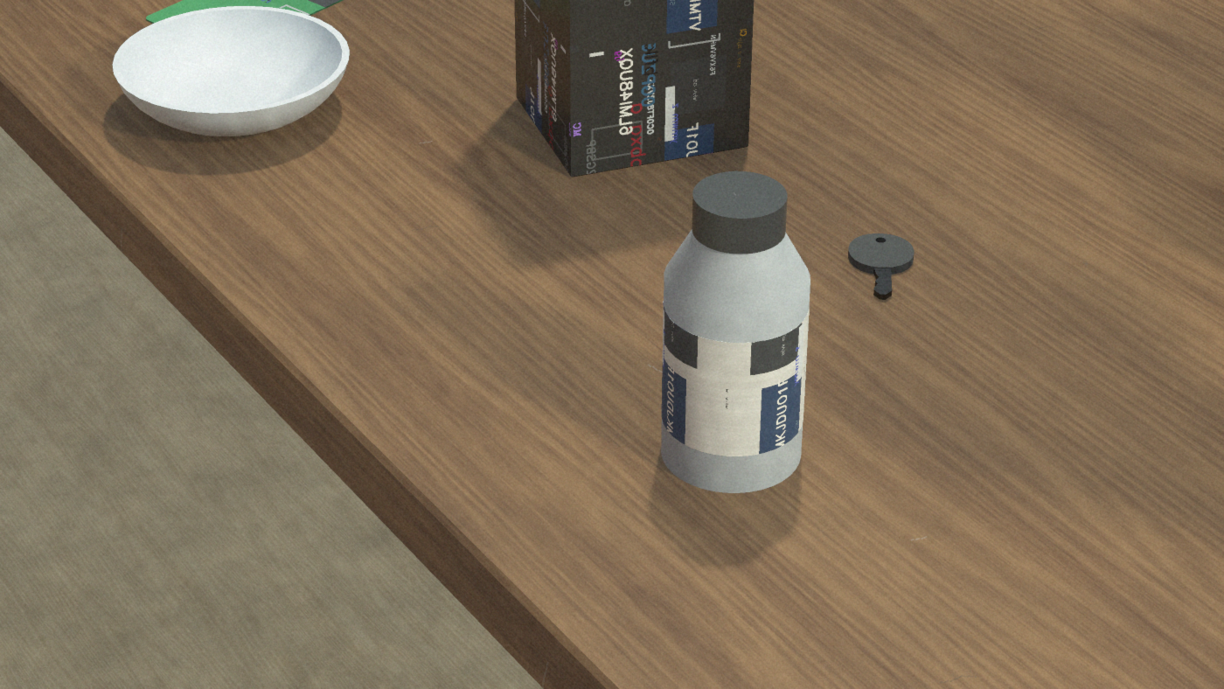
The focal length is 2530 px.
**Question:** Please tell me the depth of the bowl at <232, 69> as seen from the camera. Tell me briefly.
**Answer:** Roughly 1078 mm from the viewpoint.

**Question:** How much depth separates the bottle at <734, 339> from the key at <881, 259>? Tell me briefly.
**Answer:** 151 mm behind.

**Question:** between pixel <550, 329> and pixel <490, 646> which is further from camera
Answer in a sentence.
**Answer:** That would be pixel <490, 646>.

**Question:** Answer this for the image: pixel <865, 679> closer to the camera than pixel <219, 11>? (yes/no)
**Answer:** yes

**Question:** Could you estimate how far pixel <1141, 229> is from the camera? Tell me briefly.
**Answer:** Around 978 mm.

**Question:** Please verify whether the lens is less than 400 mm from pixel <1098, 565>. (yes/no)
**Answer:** no

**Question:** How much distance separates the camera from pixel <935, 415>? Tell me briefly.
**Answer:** About 873 mm from the camera.

